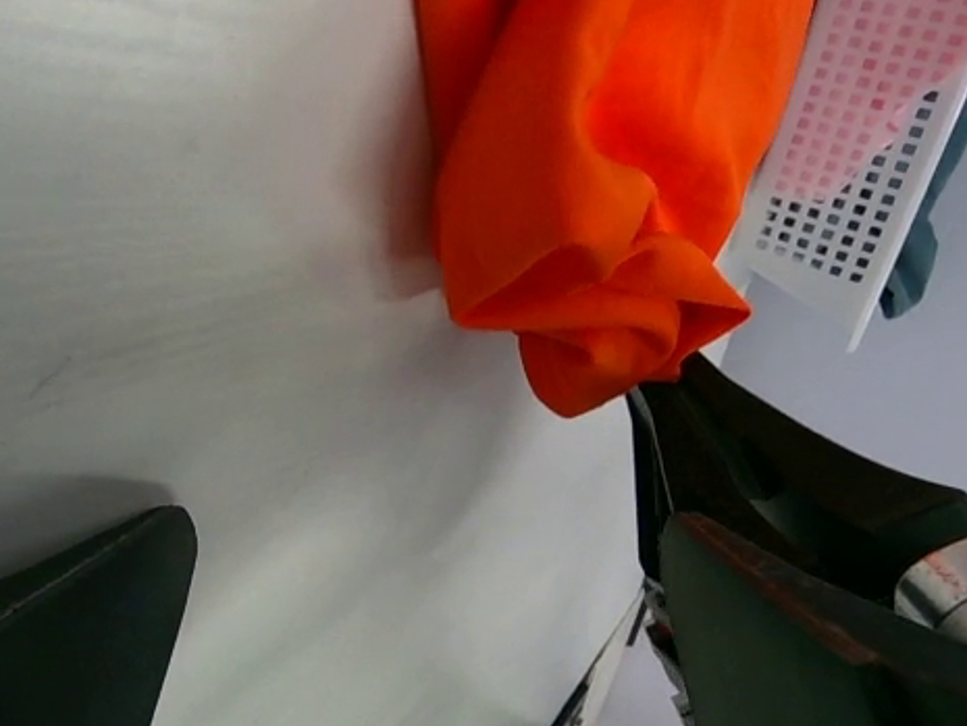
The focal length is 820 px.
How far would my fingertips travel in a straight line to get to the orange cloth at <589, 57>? 0.094 m
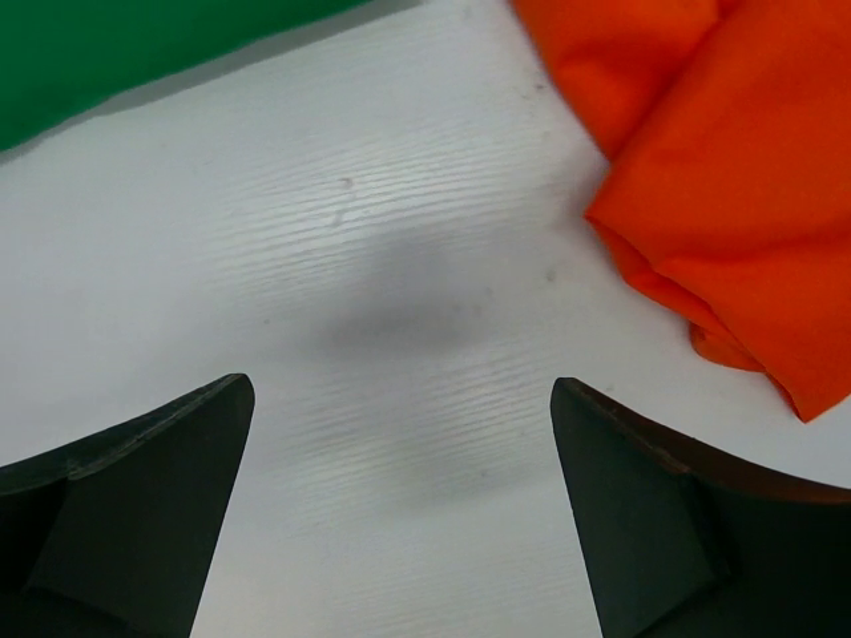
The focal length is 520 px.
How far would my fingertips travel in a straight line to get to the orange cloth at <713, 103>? 0.167 m
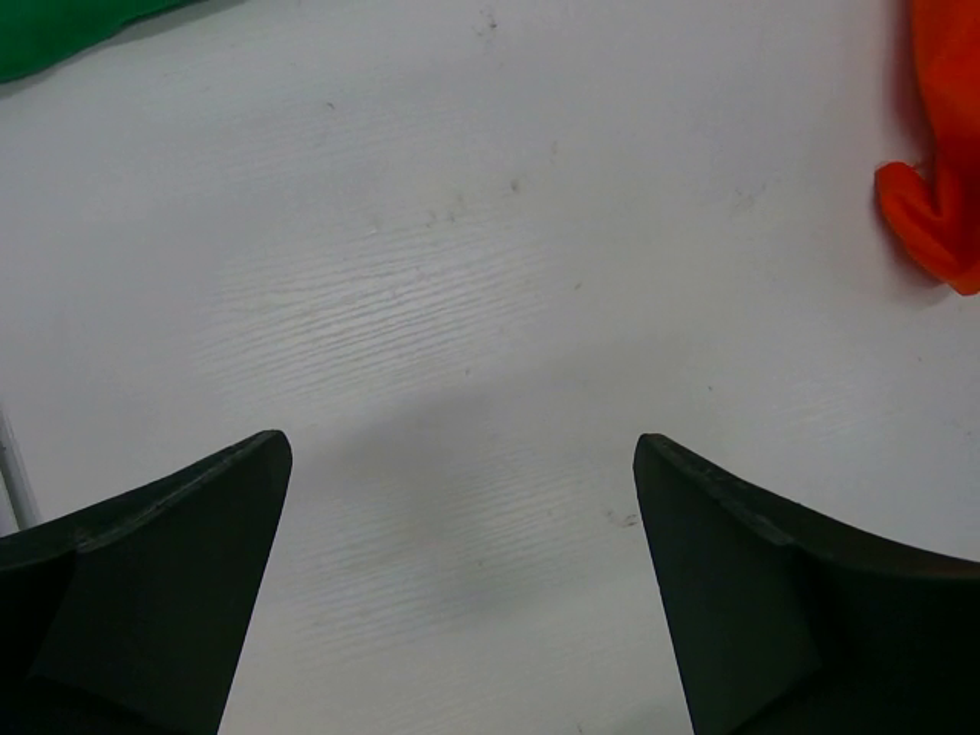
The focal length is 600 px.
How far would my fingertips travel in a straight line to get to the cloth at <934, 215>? 0.323 m
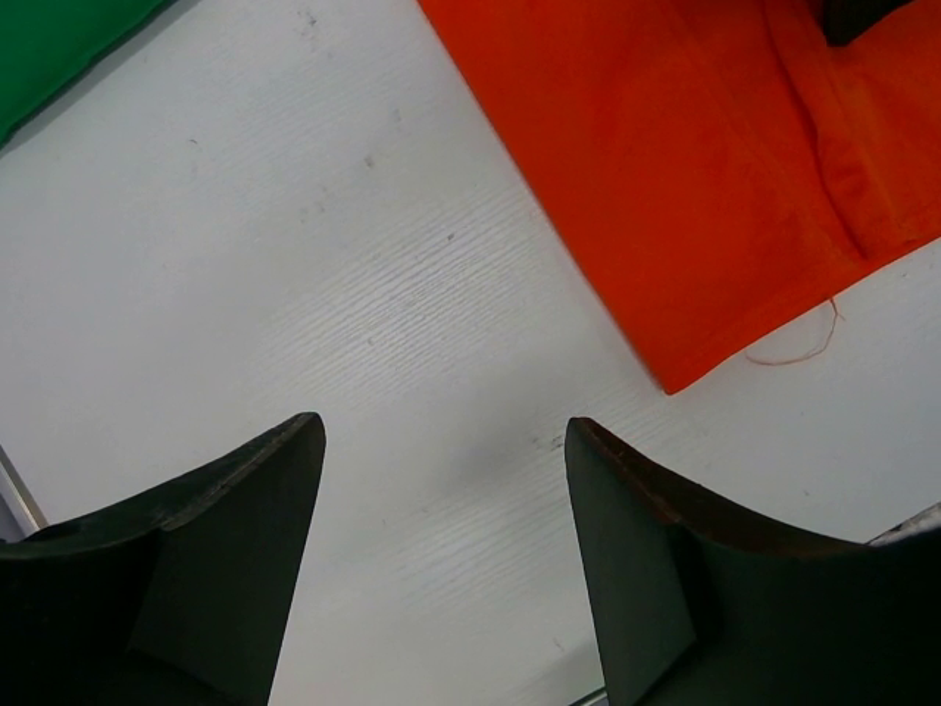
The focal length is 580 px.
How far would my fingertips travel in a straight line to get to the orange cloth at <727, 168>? 0.249 m
